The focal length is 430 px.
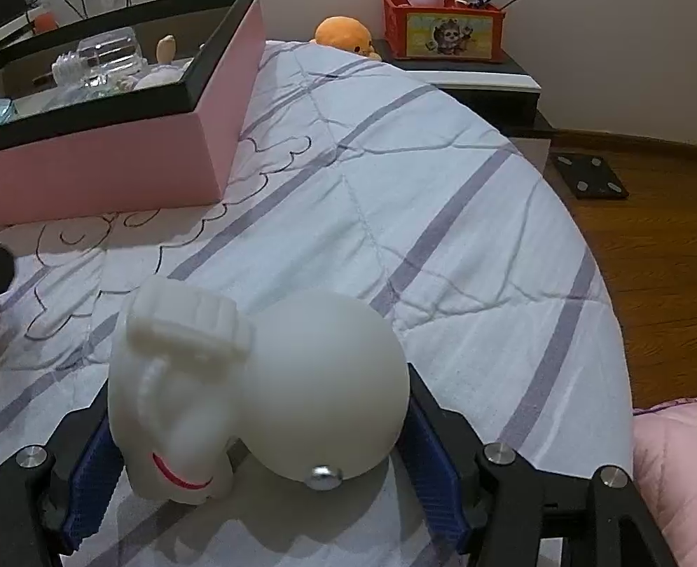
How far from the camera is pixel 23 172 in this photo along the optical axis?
0.513ft

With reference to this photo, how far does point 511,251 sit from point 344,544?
0.114 m

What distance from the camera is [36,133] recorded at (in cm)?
14.4

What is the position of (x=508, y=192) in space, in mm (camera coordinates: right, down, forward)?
(71, -38, 177)

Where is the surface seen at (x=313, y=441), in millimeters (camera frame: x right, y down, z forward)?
(-6, 32, 85)

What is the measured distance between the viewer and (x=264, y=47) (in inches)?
12.38

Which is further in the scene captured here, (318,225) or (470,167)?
(470,167)

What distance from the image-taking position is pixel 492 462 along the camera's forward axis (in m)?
0.077

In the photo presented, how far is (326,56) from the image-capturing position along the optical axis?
290 mm

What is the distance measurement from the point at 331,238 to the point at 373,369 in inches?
3.14

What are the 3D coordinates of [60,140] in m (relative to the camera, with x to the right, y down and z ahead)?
(-0.122, -0.062, 0.148)

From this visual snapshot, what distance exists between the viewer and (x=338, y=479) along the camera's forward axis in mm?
87

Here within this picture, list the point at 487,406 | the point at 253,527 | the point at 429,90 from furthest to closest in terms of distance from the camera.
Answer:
the point at 429,90 → the point at 487,406 → the point at 253,527

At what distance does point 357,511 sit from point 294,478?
2.1 cm

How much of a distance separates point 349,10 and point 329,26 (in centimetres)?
28.1

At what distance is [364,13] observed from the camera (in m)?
1.145

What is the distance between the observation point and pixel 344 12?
3.740 ft

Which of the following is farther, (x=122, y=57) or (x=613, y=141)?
(x=613, y=141)

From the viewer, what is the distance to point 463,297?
5.53 inches

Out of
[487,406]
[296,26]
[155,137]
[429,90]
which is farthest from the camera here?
[296,26]

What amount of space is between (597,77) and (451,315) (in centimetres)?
168.5

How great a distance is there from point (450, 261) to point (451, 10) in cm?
110.5

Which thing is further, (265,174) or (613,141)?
(613,141)
